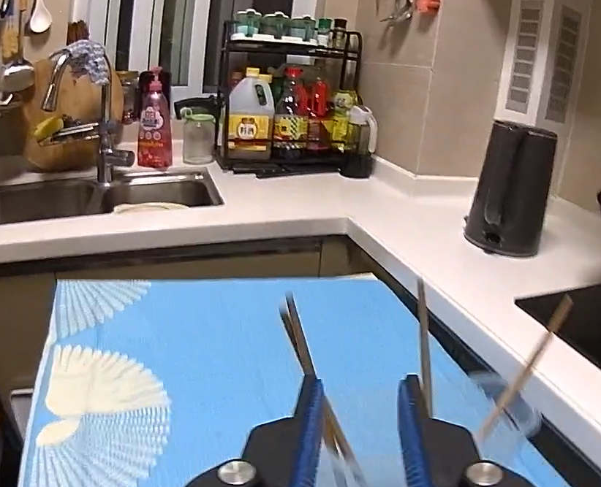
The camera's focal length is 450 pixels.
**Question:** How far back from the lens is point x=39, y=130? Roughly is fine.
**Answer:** approx. 0.93 metres

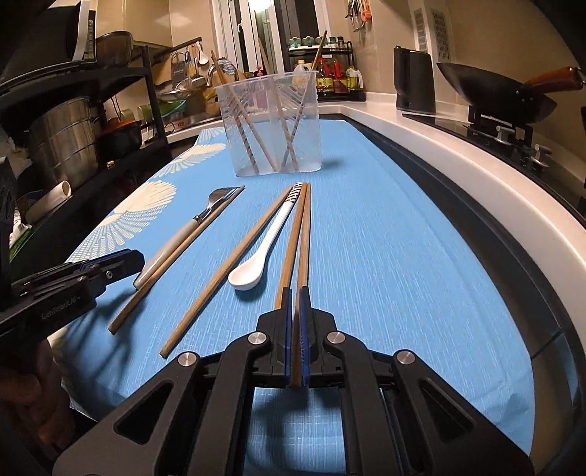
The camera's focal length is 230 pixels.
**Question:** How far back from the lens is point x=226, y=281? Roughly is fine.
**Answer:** approx. 0.16 metres

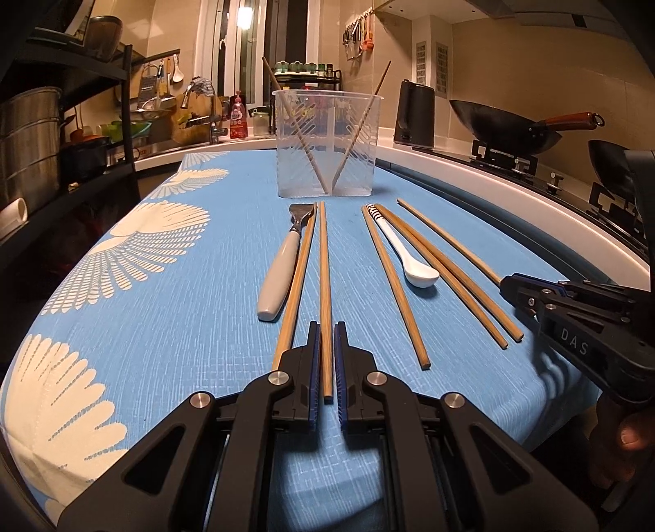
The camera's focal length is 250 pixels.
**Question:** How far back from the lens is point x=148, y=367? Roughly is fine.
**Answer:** approx. 0.10 metres

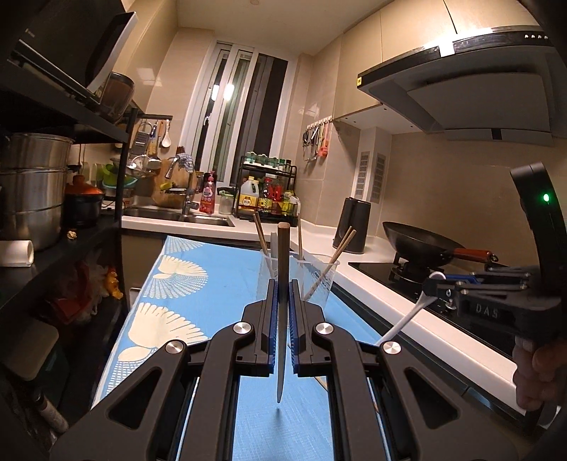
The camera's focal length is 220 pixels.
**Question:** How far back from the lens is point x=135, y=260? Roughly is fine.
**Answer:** approx. 0.84 metres

